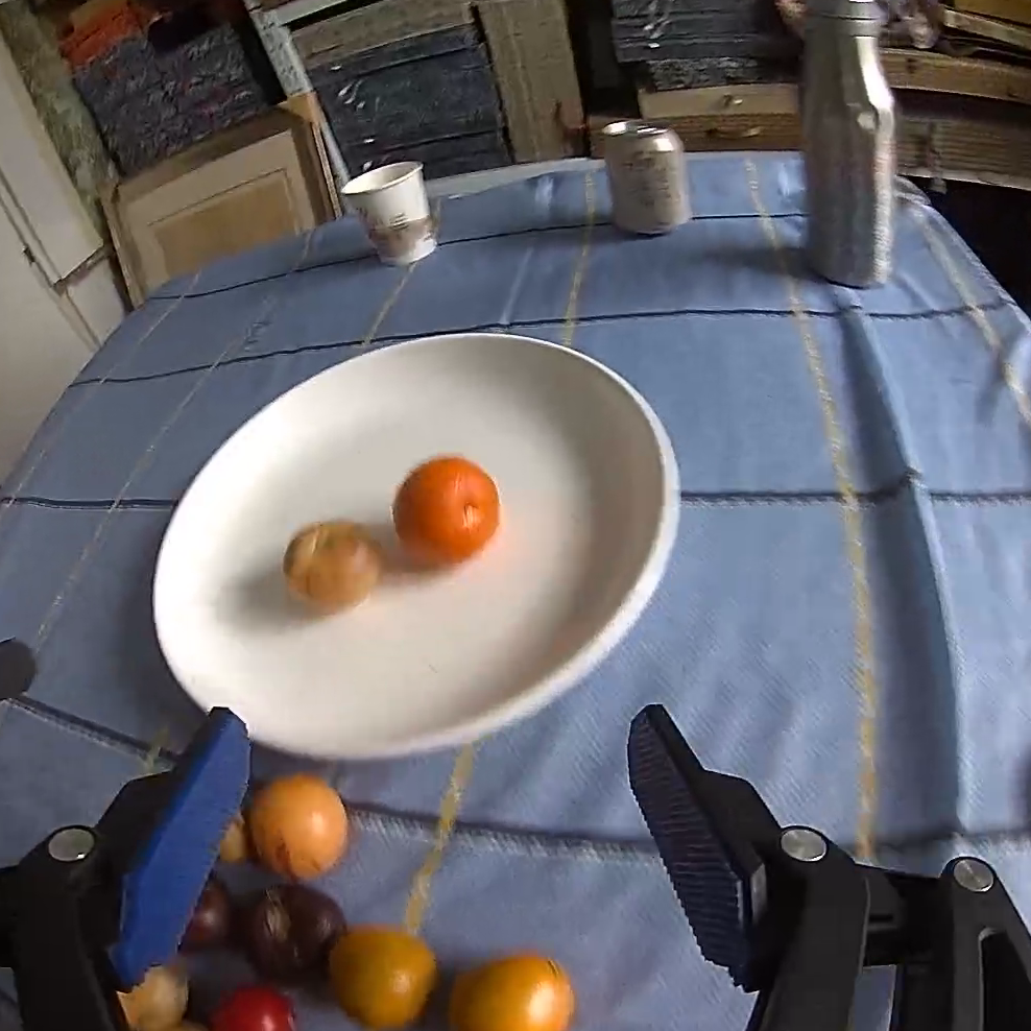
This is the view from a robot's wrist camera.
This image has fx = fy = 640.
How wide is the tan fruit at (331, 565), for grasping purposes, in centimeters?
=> approx. 4.4 cm
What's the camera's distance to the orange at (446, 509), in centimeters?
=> approx. 27.7 cm
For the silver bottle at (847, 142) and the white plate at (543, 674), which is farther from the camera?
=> the silver bottle
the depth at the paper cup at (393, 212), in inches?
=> approx. 20.0 in
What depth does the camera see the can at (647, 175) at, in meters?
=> approx. 0.419 m
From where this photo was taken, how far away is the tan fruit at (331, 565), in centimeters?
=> approx. 27.6 cm
